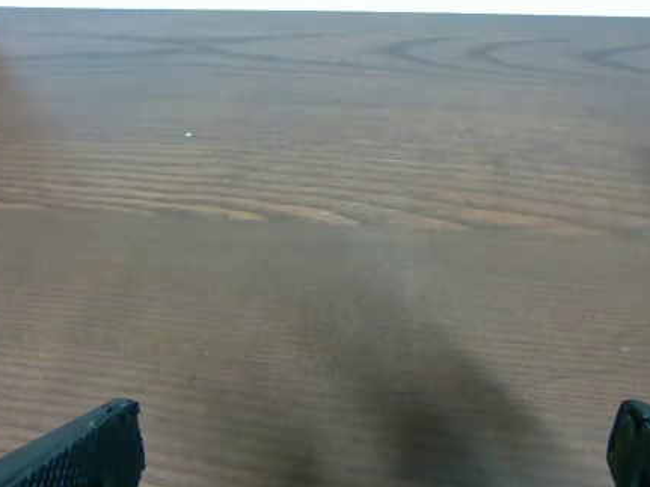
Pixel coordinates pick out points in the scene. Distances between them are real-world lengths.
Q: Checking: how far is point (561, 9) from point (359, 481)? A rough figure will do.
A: 0.54 metres
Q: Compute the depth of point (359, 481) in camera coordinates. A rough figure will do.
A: 0.21 metres
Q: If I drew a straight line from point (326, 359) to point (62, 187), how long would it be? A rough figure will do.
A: 0.24 metres
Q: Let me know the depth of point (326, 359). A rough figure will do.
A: 0.25 metres
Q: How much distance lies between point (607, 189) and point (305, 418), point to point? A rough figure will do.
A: 0.25 metres
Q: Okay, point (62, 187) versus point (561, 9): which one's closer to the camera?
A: point (62, 187)
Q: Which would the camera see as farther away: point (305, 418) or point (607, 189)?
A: point (607, 189)
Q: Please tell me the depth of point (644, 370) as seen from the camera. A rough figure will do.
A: 0.23 metres
